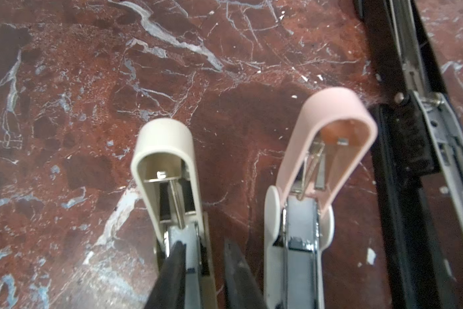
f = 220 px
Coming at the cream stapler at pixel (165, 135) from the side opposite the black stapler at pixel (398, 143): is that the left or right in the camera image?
Left.
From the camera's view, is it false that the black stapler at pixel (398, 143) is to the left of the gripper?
Yes.
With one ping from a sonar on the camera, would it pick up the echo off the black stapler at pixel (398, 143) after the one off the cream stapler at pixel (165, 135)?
Yes.
